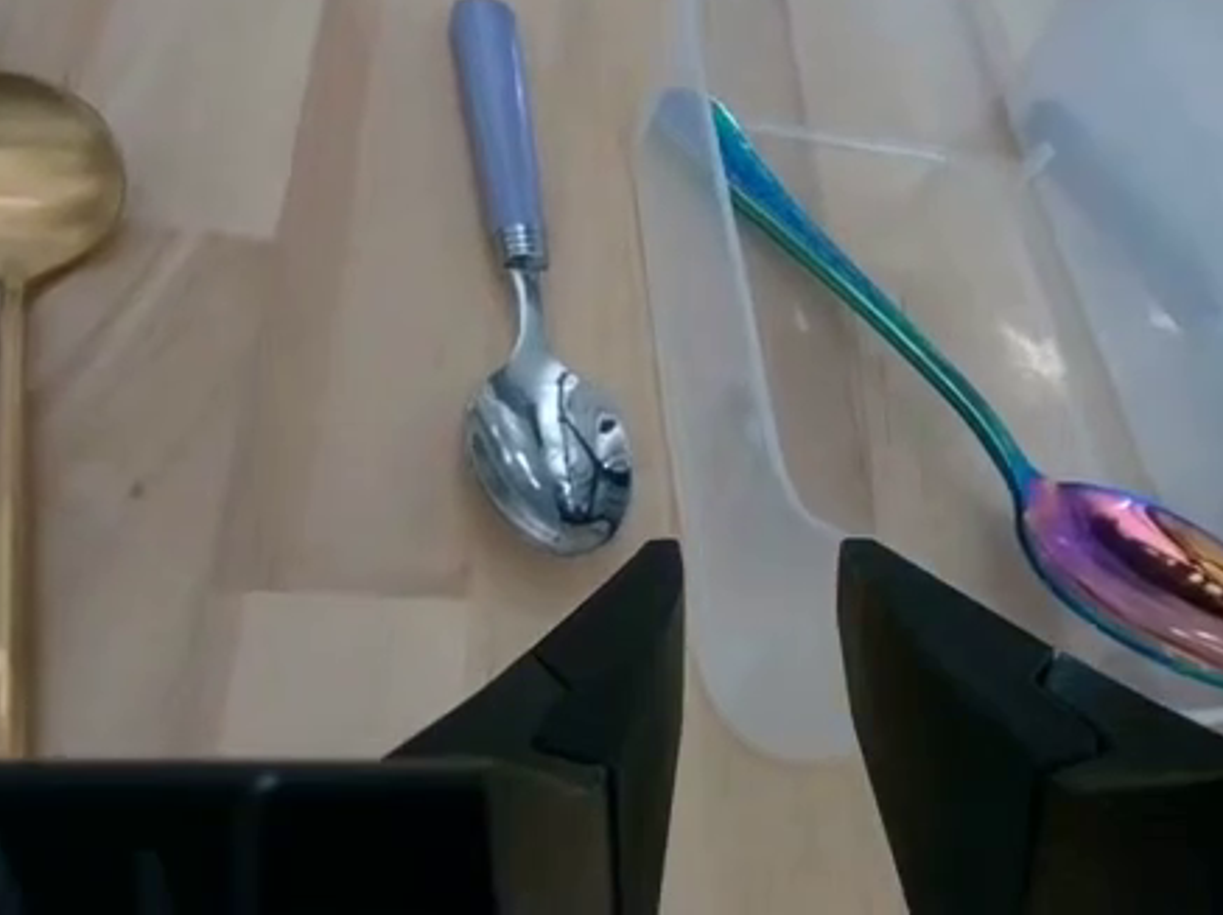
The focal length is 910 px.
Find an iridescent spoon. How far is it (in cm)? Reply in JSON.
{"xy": [1171, 591], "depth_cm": 19.0}
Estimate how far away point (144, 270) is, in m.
0.19
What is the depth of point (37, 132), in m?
0.18
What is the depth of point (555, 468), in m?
0.18
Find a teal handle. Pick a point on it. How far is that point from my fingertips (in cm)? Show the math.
Where the fingertips would meet: at (783, 571), depth ≈ 10.9 cm
Teal handle: at (765, 202), depth ≈ 24.5 cm
Ahead = object depth - fingertip depth = 24.5 - 10.9 = 13.6 cm
Right of the fingertips ≈ 0.8 cm
Down from the fingertips ≈ -7.6 cm
Total distance = sqrt(ahead^2 + right^2 + down^2) = sqrt(13.6^2 + 0.8^2 + (-7.6)^2) = 15.6 cm
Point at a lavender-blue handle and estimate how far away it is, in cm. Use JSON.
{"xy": [485, 32], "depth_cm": 24.5}
